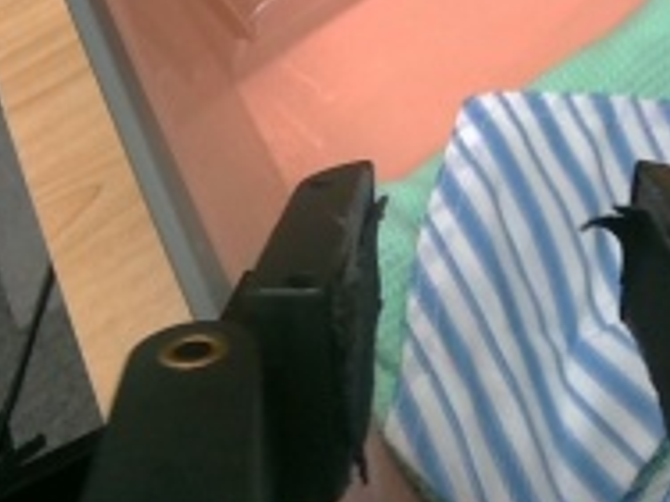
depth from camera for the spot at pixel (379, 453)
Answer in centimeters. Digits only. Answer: 15.8
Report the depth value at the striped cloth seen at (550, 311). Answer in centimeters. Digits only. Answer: 16.3
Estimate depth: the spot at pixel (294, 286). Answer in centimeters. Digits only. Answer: 8.2
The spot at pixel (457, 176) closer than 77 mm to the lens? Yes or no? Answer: no
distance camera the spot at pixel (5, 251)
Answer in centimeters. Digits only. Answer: 120.8
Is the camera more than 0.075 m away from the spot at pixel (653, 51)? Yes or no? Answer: yes
